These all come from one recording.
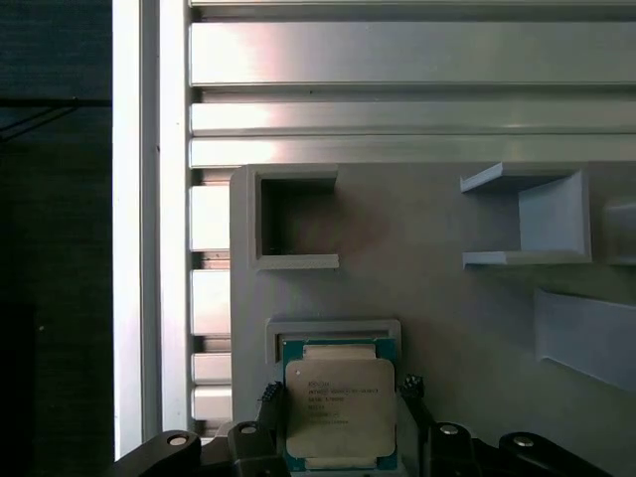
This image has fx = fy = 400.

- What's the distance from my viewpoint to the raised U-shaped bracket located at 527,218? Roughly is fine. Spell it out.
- Eighteen centimetres
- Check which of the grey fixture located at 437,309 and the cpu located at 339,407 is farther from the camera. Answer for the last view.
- The grey fixture
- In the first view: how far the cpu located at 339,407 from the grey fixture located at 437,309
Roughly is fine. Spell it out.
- Six centimetres
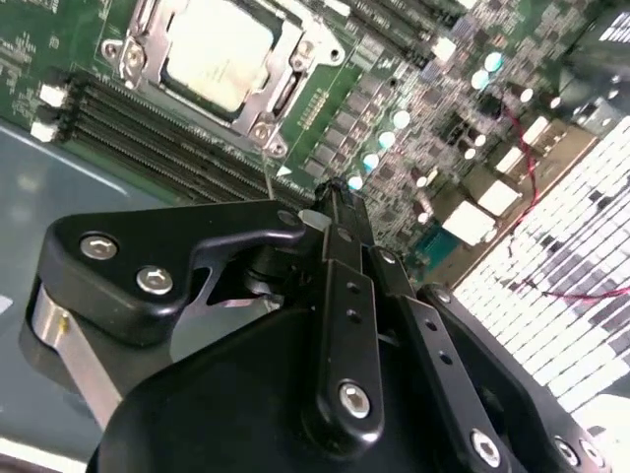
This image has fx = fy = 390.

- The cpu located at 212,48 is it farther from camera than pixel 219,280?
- Yes
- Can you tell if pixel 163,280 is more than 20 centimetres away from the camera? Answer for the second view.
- No
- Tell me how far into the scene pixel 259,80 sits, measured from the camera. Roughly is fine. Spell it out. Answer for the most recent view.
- Nineteen centimetres
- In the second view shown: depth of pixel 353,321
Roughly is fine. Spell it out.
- Nine centimetres
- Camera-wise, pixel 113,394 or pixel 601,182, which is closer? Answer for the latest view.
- Pixel 113,394
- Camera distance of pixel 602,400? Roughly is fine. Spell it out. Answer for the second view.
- Eleven centimetres
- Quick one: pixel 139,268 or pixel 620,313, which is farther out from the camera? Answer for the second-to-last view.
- Pixel 139,268
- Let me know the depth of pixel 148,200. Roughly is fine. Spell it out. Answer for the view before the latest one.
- Nineteen centimetres
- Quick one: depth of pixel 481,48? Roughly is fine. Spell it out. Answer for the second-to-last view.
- Nineteen centimetres
